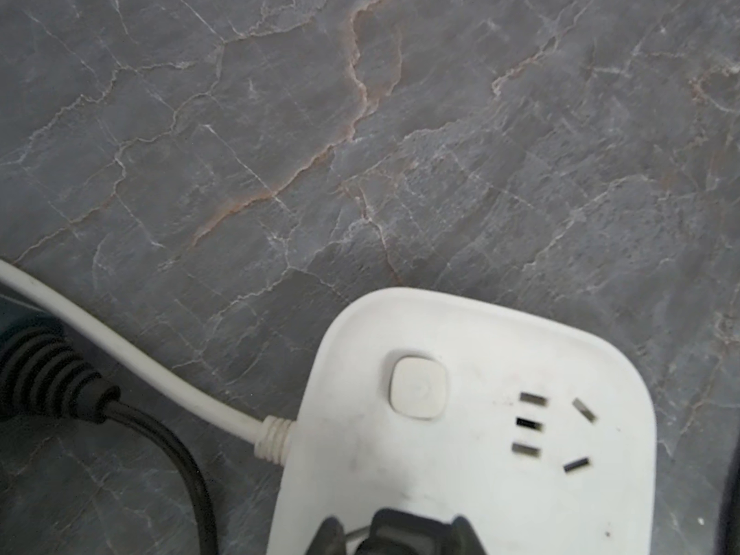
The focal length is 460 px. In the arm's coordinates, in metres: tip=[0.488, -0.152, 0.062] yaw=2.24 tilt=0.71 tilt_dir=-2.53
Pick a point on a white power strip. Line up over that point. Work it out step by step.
White power strip: pixel (519, 448)
Going straight down, the gripper lands at: (393, 503)
Offset right in the picture ≈ 0.034 m
Offset up in the picture ≈ 0.013 m
Picture right, in the arm's axes = (cos(yaw), sin(yaw)) = (cos(2.24), sin(2.24)) = (-0.620, 0.784)
Picture up, in the arm's axes = (-sin(yaw), cos(yaw)) = (-0.784, -0.620)
Move = offset right × picture right + offset up × picture up = 0.034 × (-0.620, 0.784) + 0.013 × (-0.784, -0.620) = (-0.031, 0.019) m
New position = tip + move = (0.488, -0.152) + (-0.031, 0.019) = (0.457, -0.133) m
Length of the move = √((-0.031)² + 0.019²) = 0.036 m
Lined up already (within 0.02 m)? 0.036 ≥ 0.02, so no
